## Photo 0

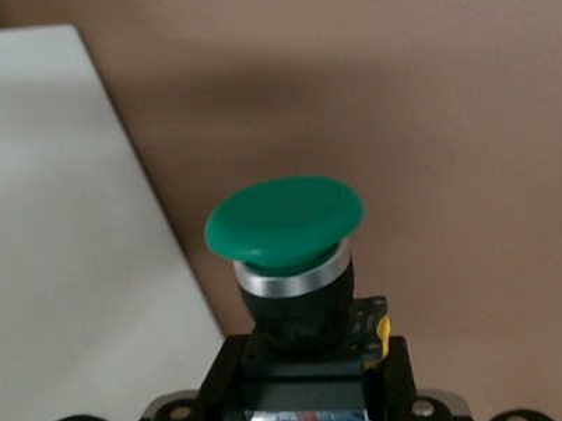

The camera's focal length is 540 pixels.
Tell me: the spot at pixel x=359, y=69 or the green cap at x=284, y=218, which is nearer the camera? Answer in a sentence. Depth-wise, of the spot at pixel x=359, y=69 and the green cap at x=284, y=218, the nearer is the green cap at x=284, y=218.
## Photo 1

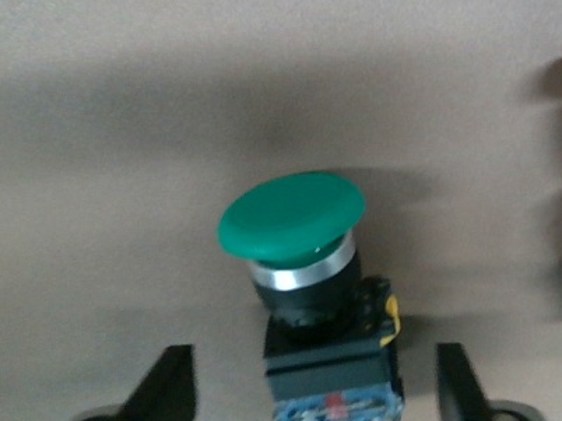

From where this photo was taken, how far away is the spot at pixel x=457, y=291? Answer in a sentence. From the viewpoint of this photo, the spot at pixel x=457, y=291 is 6.2 inches away.
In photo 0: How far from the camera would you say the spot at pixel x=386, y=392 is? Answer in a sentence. The spot at pixel x=386, y=392 has a depth from the camera of 5.1 inches.
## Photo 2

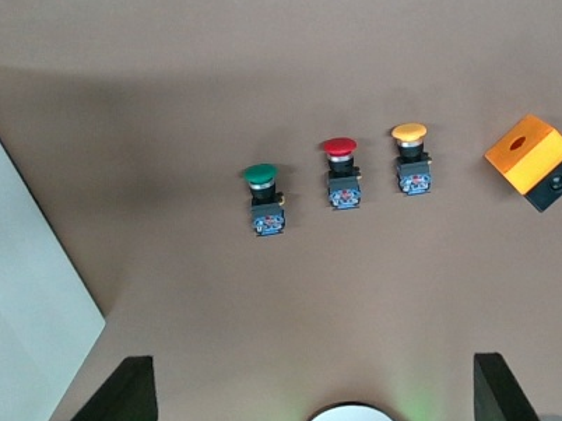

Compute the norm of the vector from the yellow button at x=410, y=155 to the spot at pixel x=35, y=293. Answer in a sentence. The straight-line distance between the yellow button at x=410, y=155 and the spot at pixel x=35, y=293 is 17.0 inches.
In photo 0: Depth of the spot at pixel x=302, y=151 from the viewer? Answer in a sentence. The estimated depth of the spot at pixel x=302, y=151 from the camera is 14.9 inches.
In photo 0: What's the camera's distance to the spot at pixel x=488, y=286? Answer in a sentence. The spot at pixel x=488, y=286 lies at roughly 15.3 inches from the camera.
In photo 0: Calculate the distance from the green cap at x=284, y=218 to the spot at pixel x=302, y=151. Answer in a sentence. The spot at pixel x=302, y=151 lies at a distance from the green cap at x=284, y=218 of about 10.1 inches.
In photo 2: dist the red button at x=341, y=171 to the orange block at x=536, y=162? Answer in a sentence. The red button at x=341, y=171 and the orange block at x=536, y=162 are 8.2 inches apart.
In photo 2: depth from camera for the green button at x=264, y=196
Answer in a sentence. The z-distance from the camera to the green button at x=264, y=196 is 24.6 inches.
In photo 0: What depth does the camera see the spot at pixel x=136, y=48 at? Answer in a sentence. The camera sees the spot at pixel x=136, y=48 at a depth of 14.7 inches.
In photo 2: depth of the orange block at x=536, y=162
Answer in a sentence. The depth of the orange block at x=536, y=162 is 20.9 inches.
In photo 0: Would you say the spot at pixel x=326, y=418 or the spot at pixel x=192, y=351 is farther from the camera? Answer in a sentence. Between the spot at pixel x=326, y=418 and the spot at pixel x=192, y=351, the more distant from the lens is the spot at pixel x=192, y=351.
